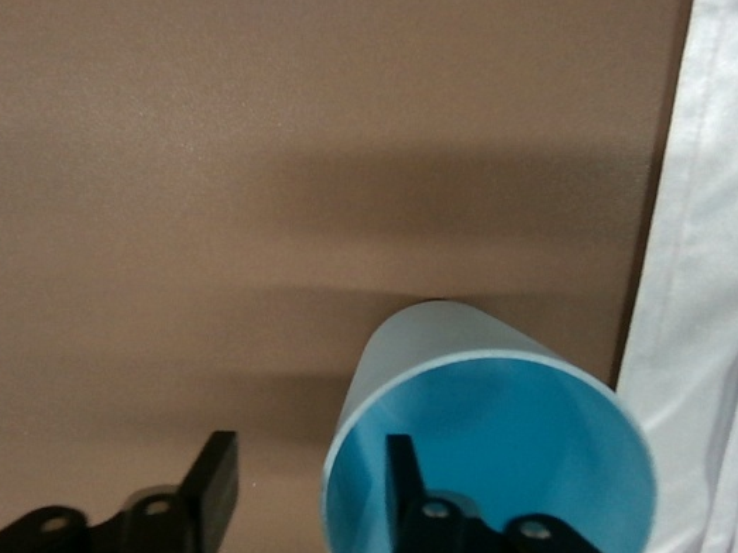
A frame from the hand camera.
What's the camera depth reading for the point at (13, 208)?

That's 7.5 in.

The point at (226, 196) — depth?

About 7.5 in.

Where along the depth axis is the point at (668, 216), counting from the camera?

Around 7.6 in.

From the camera, how far is the point at (673, 161)?

About 7.5 in.

Estimate depth: the point at (309, 109).

It's roughly 7.3 in from the lens.

